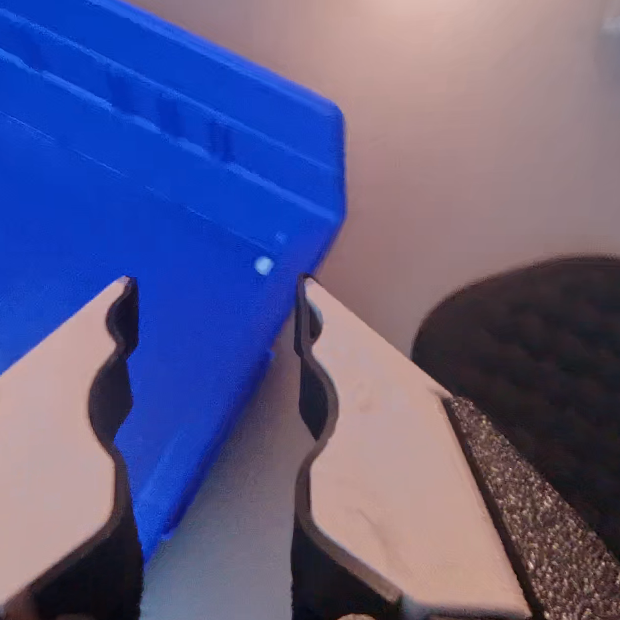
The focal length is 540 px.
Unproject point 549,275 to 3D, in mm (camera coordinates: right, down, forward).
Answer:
(102, -14, 259)

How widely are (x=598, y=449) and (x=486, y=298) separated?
75 millimetres

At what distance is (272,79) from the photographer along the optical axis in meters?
0.174

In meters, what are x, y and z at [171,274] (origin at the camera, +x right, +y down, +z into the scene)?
(-0.070, -0.016, 0.257)

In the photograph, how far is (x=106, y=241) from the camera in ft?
0.845

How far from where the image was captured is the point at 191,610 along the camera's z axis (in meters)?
0.217

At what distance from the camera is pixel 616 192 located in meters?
0.296

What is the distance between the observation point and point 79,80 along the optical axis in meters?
0.213

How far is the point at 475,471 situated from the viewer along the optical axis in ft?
0.277

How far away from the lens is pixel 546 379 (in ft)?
0.798

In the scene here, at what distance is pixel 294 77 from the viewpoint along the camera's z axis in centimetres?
29.7

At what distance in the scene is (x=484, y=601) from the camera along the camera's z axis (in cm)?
6.6

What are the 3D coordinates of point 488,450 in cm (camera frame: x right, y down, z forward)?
(2.7, 2.3, 8.9)
